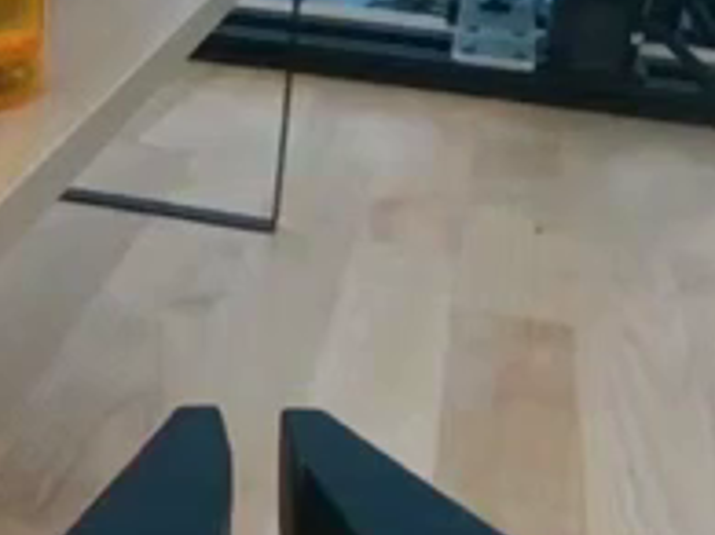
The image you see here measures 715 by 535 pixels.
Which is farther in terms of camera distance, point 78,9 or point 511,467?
point 511,467

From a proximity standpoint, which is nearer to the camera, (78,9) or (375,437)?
(78,9)

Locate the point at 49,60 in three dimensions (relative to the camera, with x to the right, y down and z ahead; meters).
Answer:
(-0.073, -0.049, 0.273)

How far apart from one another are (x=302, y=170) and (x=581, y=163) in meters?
0.15

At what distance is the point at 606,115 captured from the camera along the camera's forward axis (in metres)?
0.75

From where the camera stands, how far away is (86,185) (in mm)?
562

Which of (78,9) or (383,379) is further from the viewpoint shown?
(383,379)

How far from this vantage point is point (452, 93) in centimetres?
75.2

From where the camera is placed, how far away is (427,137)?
2.209 feet

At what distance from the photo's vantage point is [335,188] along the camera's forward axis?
594 mm

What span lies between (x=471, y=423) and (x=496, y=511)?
0.05m

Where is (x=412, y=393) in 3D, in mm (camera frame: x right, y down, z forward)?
(18, 45, 436)

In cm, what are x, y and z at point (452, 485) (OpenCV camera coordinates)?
(2.9, 7.0, 39.1)

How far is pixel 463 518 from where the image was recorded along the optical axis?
0.08 meters

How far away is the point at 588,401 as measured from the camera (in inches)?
17.64

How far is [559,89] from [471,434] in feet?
1.25

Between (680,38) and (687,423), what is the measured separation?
1.314 ft

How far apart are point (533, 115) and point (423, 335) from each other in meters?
0.29

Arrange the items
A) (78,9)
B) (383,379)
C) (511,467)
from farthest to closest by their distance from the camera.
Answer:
(383,379) → (511,467) → (78,9)

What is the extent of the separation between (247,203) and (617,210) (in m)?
0.18

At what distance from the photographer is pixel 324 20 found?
0.81 meters

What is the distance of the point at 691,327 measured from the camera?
20.18 inches

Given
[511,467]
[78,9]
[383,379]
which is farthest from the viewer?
[383,379]
